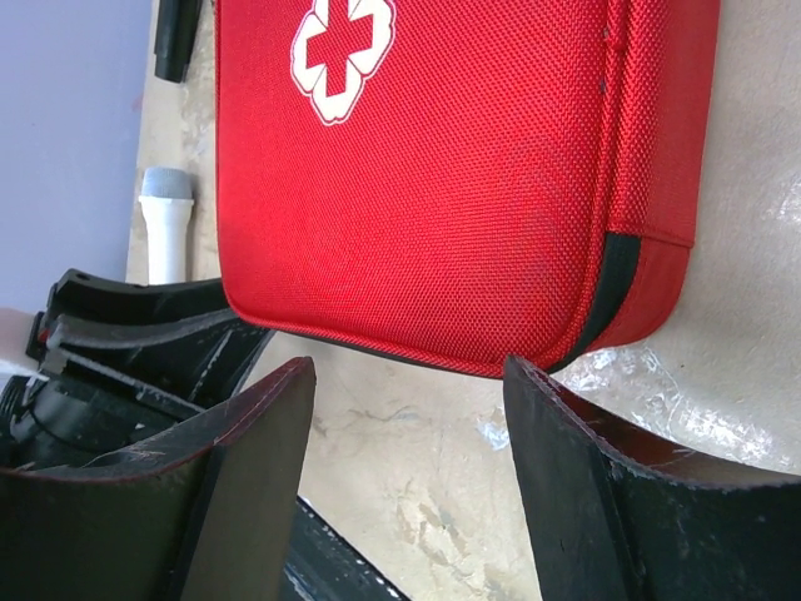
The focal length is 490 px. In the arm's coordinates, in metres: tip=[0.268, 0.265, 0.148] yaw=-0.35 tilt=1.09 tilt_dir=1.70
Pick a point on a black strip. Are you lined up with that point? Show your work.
Black strip: at (616, 282)
Spot straight below the gripper: (466, 360)
Gap right in the picture ≈ 0.050 m
Gap up in the picture ≈ 0.026 m
Picture right, in the arm's axes = (cos(yaw), sin(yaw)) = (cos(-0.35), sin(-0.35)) = (0.939, -0.343)
Picture up, in the arm's axes = (-sin(yaw), cos(yaw)) = (0.343, 0.939)
Move = gap right · picture right + gap up · picture up = 0.050 · (0.939, -0.343) + 0.026 · (0.343, 0.939) = (0.056, 0.007) m
Target = tip + move = (0.268, 0.265) + (0.056, 0.007) = (0.324, 0.272) m
Length of the move = √(0.056² + 0.007²) = 0.056 m
Lined up (within 0.02 m)? 0.056 ≥ 0.02, so no
